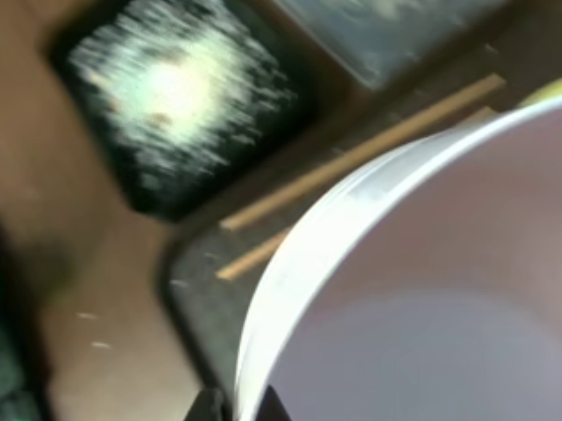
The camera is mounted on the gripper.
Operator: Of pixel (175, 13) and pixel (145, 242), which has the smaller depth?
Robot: pixel (145, 242)
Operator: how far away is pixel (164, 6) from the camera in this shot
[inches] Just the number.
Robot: 23.0
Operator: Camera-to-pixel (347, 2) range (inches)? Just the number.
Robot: 19.9
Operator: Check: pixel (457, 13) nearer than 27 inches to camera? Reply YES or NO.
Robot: YES
